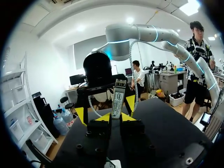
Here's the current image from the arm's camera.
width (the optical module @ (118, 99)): 1.4 cm
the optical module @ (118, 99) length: 5.9 cm
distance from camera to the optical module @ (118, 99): 10.0 cm
